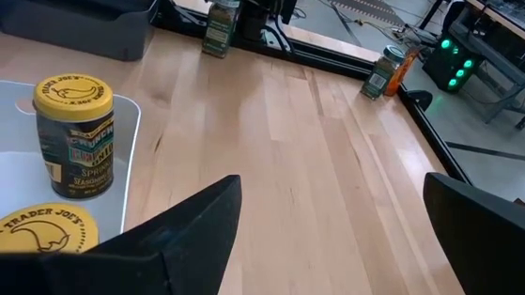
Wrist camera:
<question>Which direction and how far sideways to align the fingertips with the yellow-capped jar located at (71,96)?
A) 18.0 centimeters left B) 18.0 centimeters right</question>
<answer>A</answer>
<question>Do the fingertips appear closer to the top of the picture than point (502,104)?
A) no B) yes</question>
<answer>A</answer>
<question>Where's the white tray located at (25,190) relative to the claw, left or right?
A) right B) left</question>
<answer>B</answer>
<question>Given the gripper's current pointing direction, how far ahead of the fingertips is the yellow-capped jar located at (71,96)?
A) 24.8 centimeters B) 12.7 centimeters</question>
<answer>B</answer>
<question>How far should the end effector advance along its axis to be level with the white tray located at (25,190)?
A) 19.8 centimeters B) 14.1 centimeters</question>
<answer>B</answer>
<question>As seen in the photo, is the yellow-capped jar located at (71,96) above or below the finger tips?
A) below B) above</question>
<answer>B</answer>
